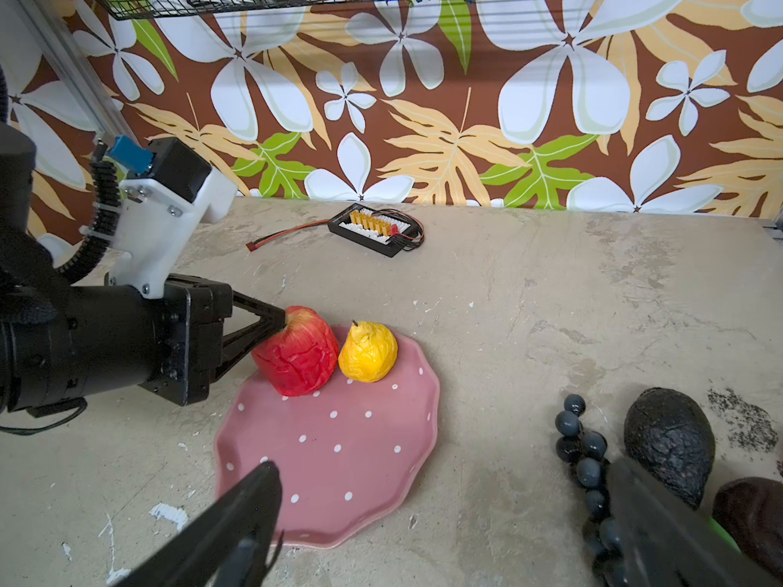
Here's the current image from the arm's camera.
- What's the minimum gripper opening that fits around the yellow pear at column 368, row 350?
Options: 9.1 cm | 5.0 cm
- 5.0 cm
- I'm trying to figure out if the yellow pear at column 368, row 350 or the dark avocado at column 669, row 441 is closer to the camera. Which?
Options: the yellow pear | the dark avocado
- the dark avocado
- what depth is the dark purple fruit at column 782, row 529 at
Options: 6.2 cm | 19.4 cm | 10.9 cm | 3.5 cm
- 19.4 cm
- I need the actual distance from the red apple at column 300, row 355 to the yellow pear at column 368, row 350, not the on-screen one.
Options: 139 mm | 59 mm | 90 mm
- 59 mm
